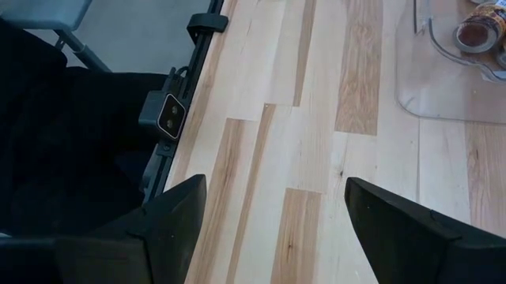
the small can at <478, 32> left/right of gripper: right
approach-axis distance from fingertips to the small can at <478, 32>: 0.21 metres
